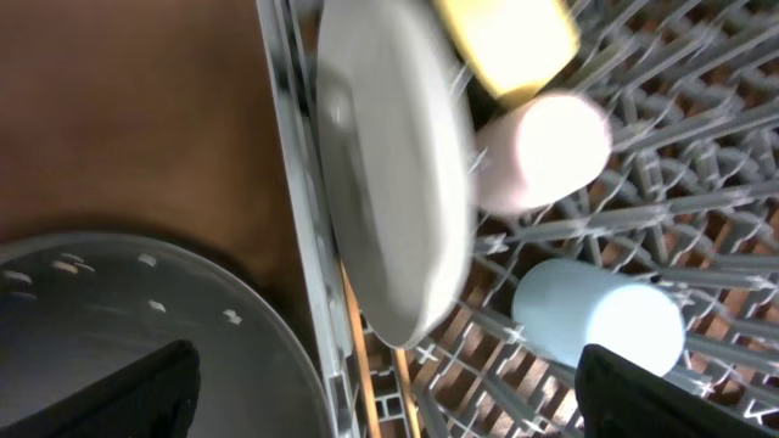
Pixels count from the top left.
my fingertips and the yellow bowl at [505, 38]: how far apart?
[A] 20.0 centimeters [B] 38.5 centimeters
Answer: A
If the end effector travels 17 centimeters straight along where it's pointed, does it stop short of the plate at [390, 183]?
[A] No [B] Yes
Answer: A
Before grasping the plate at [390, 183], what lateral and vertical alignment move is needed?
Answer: Right 0.1 centimeters / up 1.4 centimeters
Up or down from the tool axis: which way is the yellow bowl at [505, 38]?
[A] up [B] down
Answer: A
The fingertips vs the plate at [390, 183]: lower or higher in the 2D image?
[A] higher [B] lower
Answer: B
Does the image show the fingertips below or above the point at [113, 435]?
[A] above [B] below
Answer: A
